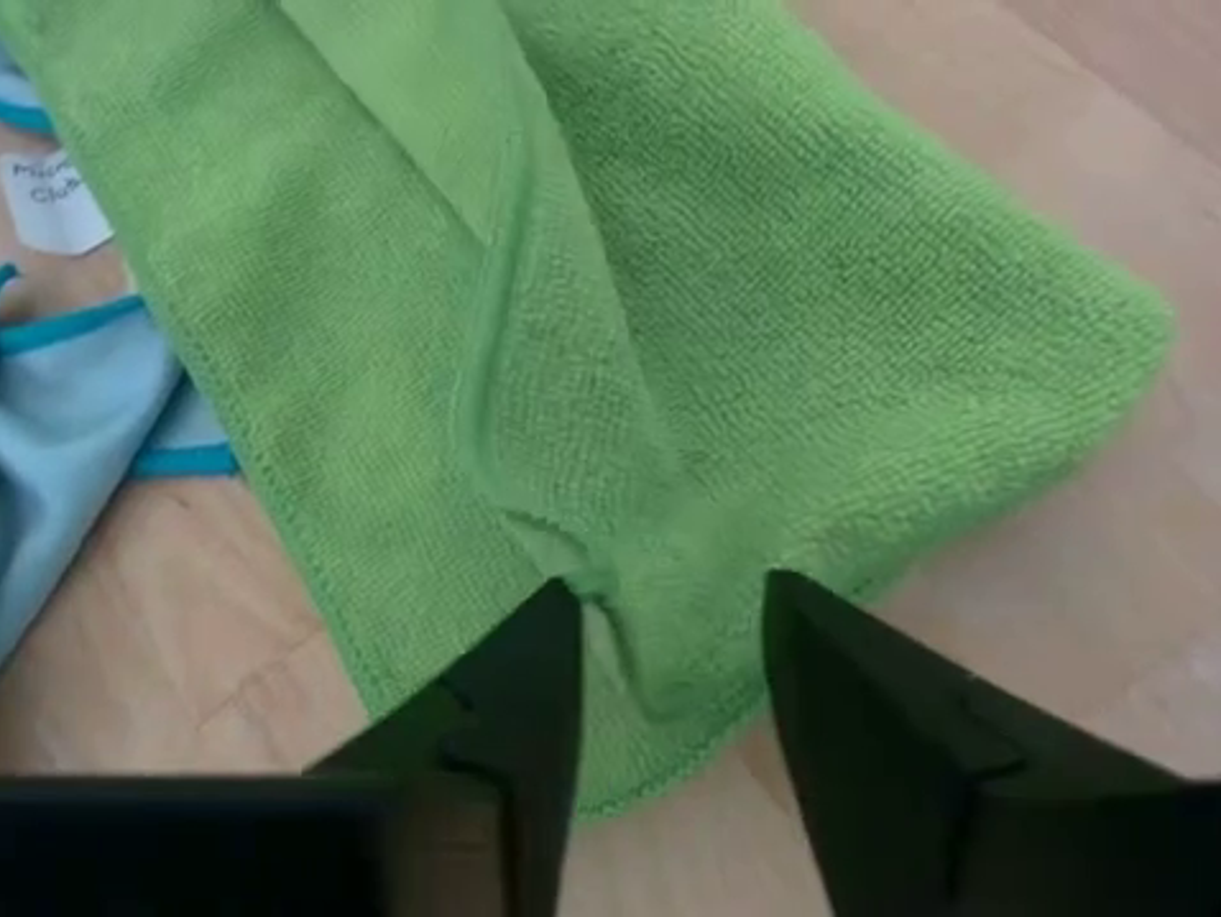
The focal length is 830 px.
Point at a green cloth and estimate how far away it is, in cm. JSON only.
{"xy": [443, 289], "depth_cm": 17.7}
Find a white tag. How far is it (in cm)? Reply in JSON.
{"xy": [62, 228], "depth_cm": 21.6}
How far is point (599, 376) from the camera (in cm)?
13.6
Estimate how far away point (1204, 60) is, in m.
0.158
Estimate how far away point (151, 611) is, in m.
0.188
